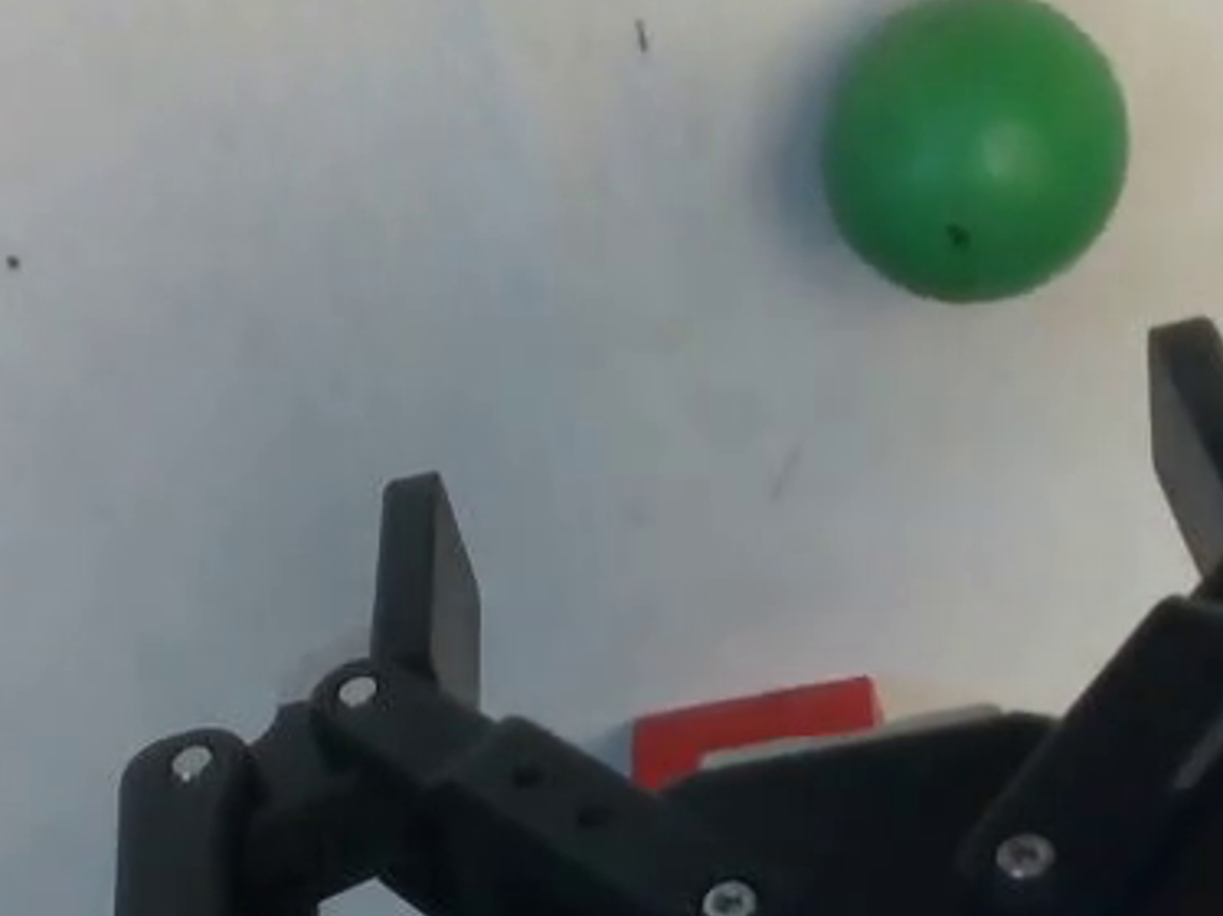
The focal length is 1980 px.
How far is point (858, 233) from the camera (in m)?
0.290
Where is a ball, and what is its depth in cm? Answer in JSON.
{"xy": [976, 142], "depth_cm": 27.2}
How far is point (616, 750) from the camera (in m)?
0.408
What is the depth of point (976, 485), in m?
0.359
